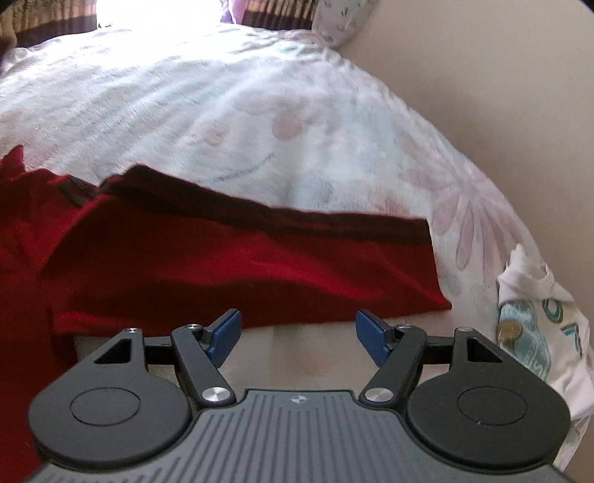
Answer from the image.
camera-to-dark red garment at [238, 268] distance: 0.211 m.
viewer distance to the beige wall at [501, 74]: 0.785 m.
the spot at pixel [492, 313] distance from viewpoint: 0.288 m.
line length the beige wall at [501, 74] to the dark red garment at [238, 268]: 1.352 m.
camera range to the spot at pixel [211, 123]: 0.315 m.
